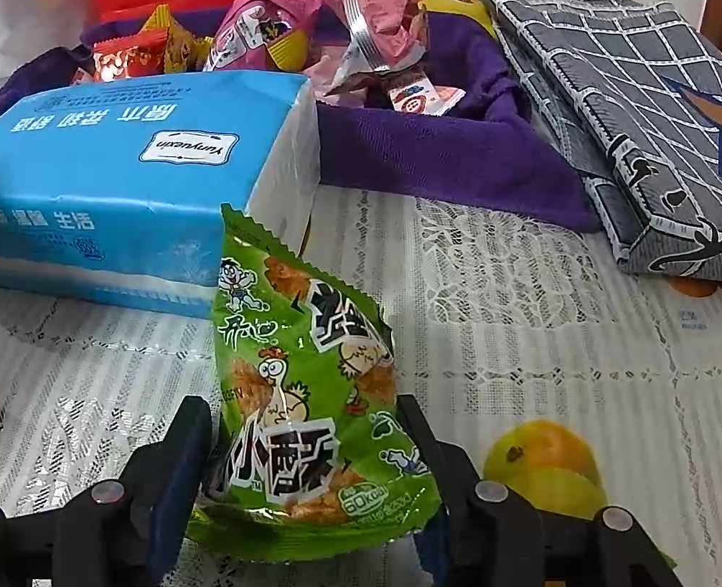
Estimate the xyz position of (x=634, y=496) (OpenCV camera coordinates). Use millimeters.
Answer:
(88, 62, 109)

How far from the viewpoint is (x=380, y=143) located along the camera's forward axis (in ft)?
0.582

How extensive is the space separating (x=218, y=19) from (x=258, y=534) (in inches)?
14.95

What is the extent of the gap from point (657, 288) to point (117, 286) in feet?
0.711

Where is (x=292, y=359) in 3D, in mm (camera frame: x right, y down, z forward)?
(-14, 14, 91)

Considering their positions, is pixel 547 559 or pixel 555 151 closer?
pixel 547 559

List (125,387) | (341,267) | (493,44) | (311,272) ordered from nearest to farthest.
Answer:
(311,272) → (125,387) → (341,267) → (493,44)

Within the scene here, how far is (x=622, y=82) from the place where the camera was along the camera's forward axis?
0.254 m

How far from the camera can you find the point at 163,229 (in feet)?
0.352

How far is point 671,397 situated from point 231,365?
15.1 cm

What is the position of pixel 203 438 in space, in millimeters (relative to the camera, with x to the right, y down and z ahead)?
(-35, 34, 93)

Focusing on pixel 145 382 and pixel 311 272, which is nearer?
pixel 311 272

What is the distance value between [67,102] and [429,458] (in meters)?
0.177

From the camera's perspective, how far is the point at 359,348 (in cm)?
9.7

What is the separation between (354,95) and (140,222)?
0.159m

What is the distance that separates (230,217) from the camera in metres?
0.098

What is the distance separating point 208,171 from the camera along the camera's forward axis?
0.109 metres

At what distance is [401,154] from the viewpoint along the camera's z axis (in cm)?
18.0

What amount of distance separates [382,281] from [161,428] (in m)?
0.091

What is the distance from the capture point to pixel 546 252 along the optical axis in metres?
0.174

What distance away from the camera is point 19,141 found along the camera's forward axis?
0.122m

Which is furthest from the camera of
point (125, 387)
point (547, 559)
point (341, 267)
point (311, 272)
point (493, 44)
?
point (493, 44)

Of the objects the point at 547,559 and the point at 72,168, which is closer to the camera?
the point at 547,559
